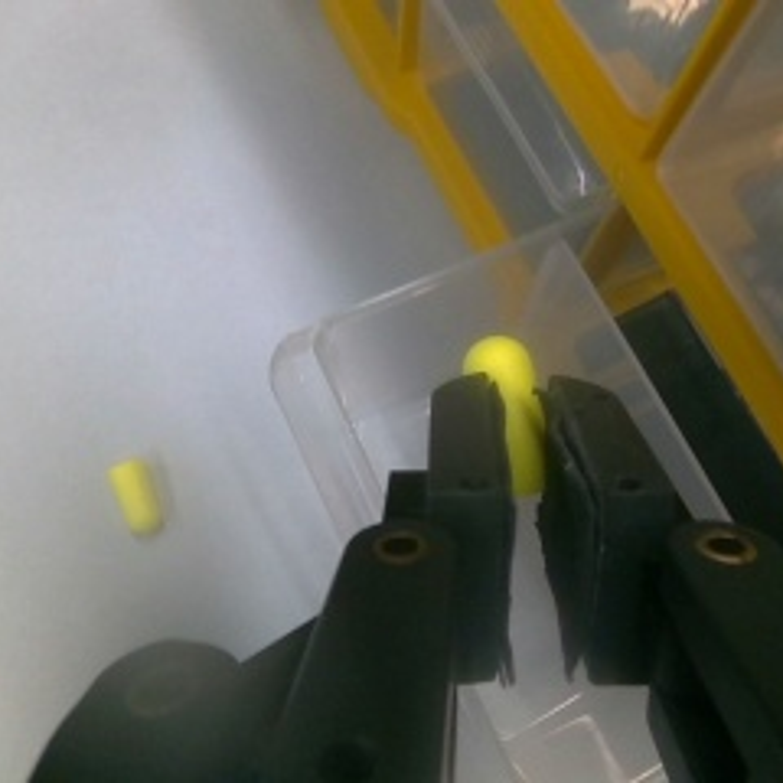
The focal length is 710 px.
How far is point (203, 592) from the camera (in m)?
0.237
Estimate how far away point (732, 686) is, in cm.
5.0
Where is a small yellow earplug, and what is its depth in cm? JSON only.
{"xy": [513, 399], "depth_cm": 9.2}
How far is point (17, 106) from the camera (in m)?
0.288
